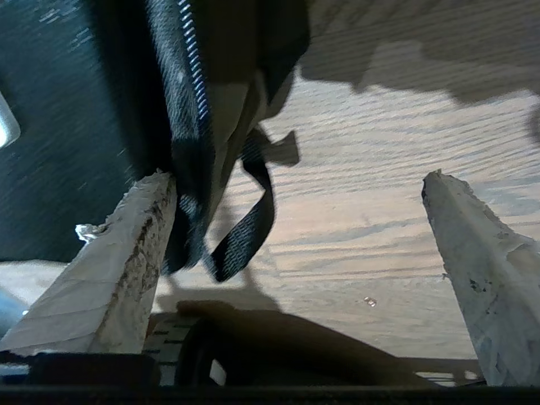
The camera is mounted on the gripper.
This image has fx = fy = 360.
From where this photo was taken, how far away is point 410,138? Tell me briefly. About 10.2 inches.
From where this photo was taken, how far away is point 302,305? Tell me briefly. Approximately 17.8 inches.
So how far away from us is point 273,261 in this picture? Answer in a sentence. I'd say 15.6 inches.
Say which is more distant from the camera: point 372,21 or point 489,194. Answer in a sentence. My answer is point 489,194.
